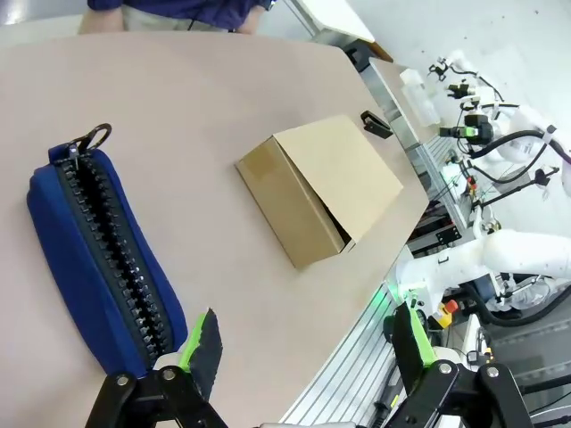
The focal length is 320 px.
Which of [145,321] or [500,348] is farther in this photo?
[500,348]

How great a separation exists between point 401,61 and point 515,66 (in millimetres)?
1197

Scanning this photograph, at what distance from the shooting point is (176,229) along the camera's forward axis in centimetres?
37.4

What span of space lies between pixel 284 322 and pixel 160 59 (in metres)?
0.442

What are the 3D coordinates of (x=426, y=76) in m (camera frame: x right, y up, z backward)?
(1.412, 1.424, -2.810)

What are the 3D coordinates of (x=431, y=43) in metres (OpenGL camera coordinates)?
(1.461, 1.759, -2.685)

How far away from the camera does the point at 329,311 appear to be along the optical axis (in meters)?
0.505

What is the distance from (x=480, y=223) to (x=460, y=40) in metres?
1.938

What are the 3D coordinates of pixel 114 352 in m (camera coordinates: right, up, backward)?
(-0.135, -0.106, -0.216)

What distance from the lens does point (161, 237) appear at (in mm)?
357

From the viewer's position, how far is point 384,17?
9.200ft

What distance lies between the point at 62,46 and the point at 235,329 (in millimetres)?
453

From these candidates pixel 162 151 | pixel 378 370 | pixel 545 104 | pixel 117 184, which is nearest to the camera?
pixel 117 184

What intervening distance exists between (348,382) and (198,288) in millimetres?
485

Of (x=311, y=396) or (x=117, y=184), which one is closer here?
(x=117, y=184)

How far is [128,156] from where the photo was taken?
0.360m

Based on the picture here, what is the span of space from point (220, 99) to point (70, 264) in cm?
37.5

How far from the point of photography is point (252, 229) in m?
0.455

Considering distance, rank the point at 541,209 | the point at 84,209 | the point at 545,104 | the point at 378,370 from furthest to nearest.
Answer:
the point at 541,209
the point at 545,104
the point at 378,370
the point at 84,209

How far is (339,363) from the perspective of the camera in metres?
0.670

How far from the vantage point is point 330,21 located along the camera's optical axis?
1.029 meters

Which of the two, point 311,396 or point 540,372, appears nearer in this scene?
point 311,396

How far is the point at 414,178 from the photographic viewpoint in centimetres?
97.3
